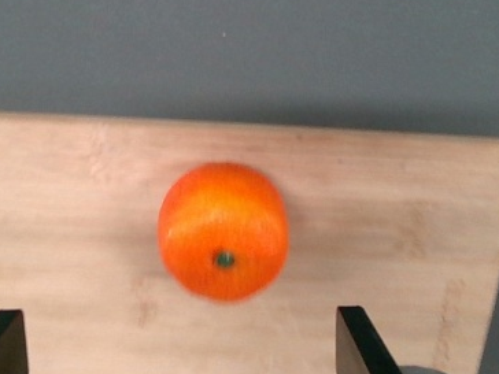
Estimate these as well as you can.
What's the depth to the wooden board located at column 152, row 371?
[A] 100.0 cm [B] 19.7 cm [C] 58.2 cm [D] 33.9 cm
D
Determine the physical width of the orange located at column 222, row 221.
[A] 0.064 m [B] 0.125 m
A
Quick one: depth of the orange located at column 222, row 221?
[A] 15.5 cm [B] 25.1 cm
B
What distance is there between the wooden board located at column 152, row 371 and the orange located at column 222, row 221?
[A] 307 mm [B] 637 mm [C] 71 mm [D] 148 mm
D
